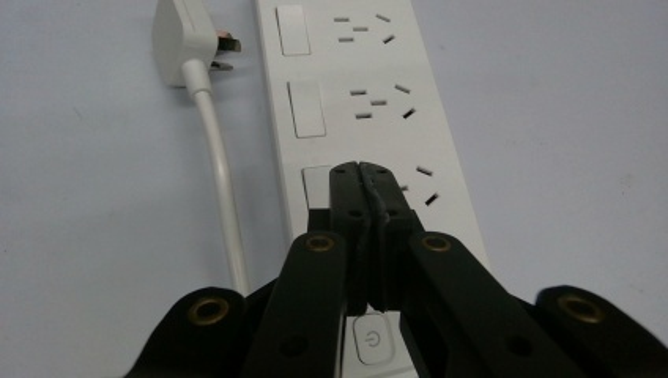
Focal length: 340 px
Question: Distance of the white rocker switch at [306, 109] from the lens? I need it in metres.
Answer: around 0.160 m

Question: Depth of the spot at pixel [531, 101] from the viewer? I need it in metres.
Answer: around 0.218 m

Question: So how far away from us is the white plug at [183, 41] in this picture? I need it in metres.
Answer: around 0.148 m

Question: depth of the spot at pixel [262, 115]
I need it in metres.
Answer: around 0.182 m

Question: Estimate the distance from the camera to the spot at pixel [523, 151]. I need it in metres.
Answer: around 0.205 m

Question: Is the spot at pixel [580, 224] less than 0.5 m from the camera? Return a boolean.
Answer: true

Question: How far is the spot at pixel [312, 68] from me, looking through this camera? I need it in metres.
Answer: around 0.167 m

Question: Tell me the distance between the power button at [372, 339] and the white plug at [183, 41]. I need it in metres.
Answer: around 0.147 m

